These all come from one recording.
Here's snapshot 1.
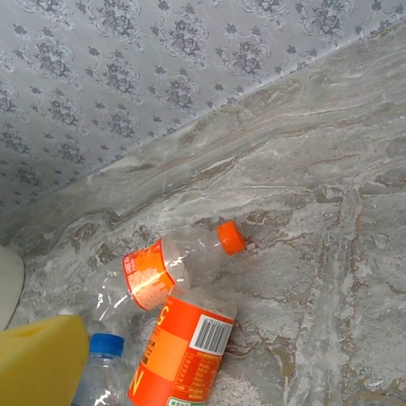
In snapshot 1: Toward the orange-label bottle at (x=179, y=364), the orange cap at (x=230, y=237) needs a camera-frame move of 3.2 centimeters left, 8.1 centimeters down and 7.4 centimeters back.
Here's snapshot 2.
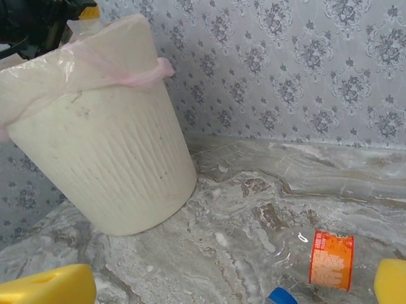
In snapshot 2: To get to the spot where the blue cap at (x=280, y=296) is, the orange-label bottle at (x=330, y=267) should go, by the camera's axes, 5.3 centimeters left, 2.7 centimeters down and 0.8 centimeters back.
